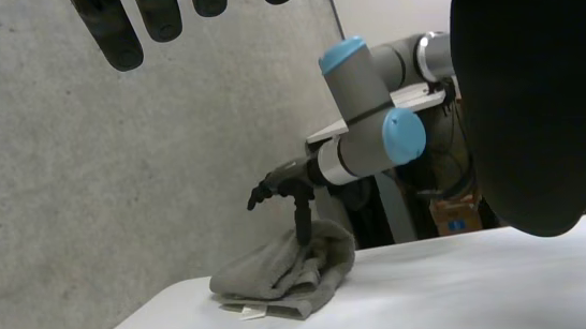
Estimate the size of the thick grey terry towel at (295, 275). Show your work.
Real size ≈ 21.0 cm
Endpoints: (239, 306), (354, 243)
Size in the image = √((354 − 239)² + (306 − 243)²) = 131 px
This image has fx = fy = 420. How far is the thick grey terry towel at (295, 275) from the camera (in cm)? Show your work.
Distance = focal length × real size ÷ size in the image = 420 × 21.0 ÷ 131 = 67.3 cm
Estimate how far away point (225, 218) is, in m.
1.21
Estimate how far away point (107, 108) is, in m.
0.93
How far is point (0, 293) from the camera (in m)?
0.65
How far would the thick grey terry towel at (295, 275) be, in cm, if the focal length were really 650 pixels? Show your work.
Distance = focal length × real size ÷ size in the image = 650 × 21.0 ÷ 131 = 104.2 cm
